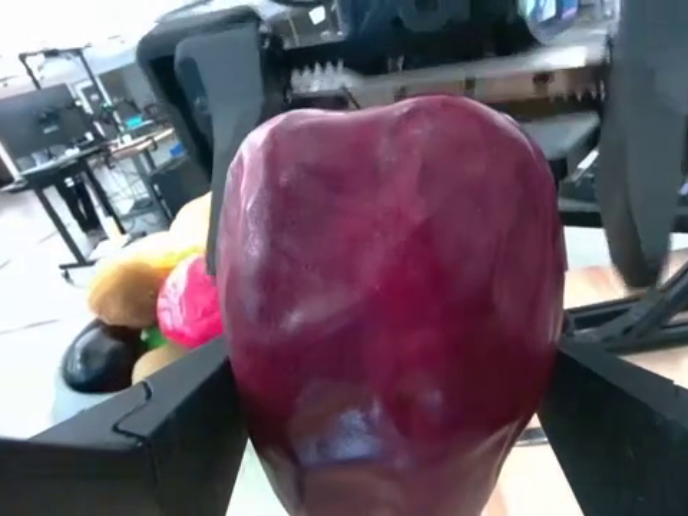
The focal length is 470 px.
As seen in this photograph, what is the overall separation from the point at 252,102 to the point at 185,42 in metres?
0.03

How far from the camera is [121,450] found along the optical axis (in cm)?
5.3

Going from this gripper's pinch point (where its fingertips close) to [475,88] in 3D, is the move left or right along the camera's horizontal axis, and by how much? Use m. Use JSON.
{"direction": "right", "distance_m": 0.026}

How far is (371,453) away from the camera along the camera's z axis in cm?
6.7

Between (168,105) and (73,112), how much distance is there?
172.60 inches

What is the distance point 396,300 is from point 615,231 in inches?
2.14

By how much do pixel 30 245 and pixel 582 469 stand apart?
612.0cm

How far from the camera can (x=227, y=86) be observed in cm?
13.0

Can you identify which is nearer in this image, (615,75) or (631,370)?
(631,370)

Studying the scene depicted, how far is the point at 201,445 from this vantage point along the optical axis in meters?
0.07

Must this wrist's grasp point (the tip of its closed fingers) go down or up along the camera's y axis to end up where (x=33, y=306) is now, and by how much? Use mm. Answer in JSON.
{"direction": "down", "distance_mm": 359}

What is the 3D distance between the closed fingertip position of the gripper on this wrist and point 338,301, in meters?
0.05

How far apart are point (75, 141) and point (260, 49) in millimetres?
4401

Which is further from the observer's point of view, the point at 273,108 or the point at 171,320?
the point at 171,320

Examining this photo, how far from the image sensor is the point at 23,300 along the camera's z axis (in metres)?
3.84

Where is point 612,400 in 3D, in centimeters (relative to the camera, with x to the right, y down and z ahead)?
(4.4, 2.3, 7.4)

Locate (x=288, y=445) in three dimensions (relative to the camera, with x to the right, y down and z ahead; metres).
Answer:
(-0.008, 0.028, 0.070)

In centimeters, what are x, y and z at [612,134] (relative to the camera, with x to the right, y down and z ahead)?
(5.9, -2.7, 10.1)

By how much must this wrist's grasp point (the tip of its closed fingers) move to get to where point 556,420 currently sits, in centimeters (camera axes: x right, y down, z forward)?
(3.0, 1.3, -1.8)

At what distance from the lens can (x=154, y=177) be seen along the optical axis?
13.524 ft

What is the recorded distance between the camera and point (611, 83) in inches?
4.19

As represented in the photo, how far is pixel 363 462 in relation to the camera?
67 millimetres

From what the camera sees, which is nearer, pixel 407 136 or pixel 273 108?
pixel 407 136

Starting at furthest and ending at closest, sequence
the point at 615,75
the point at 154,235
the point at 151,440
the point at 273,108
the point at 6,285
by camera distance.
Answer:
1. the point at 6,285
2. the point at 154,235
3. the point at 273,108
4. the point at 615,75
5. the point at 151,440

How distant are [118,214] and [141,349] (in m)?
4.40

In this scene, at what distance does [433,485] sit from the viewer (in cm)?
7.0

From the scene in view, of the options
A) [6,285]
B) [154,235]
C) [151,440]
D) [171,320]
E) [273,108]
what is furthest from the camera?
[6,285]
